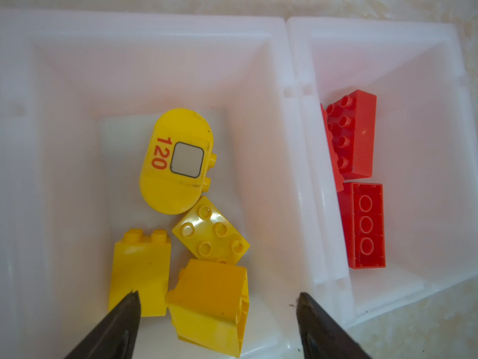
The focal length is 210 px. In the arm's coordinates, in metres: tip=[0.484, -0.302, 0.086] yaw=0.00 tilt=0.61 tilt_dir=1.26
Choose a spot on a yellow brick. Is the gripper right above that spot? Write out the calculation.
Yellow brick: pixel (208, 235)
Going straight down, the gripper lands at: (207, 283)
Offset right in the image ≈ 0.004 m
Offset up in the image ≈ 0.023 m
Image right, in the arm's axes = (cos(yaw), sin(yaw)) = (cos(0.00), sin(0.00)) = (1.000, 0.000)
Image up, in the arm's axes = (-sin(yaw), cos(yaw)) = (0.000, 1.000)
Move = offset right * image right + offset up * image up = 0.004 * (1.000, 0.000) + 0.023 * (0.000, 1.000) = (0.004, 0.023) m
Target = tip + move = (0.484, -0.302) + (0.004, 0.023) = (0.488, -0.279) m
Length of the move = sqrt(0.004^2 + 0.023^2) = 0.023 m
Lined up (within 0.02 m)? 0.023 >= 0.02, so no
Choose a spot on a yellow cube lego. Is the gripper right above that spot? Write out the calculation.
Yellow cube lego: pixel (208, 299)
Going straight down, the gripper lands at: (207, 283)
Offset right in the image ≈ 0.000 m
Offset up in the image ≈ -0.006 m
Image right, in the arm's axes = (cos(yaw), sin(yaw)) = (cos(0.00), sin(0.00)) = (1.000, 0.000)
Image up, in the arm's axes = (-sin(yaw), cos(yaw)) = (0.000, 1.000)
Move = offset right * image right + offset up * image up = 0.000 * (1.000, 0.000) + (-0.006) * (0.000, 1.000) = (0.000, -0.006) m
Target = tip + move = (0.484, -0.302) + (0.000, -0.006) = (0.484, -0.308) m
Length of the move = sqrt(0.000^2 + (-0.006)^2) = 0.006 m
Lined up (within 0.02 m)? 0.006 < 0.02, so yes
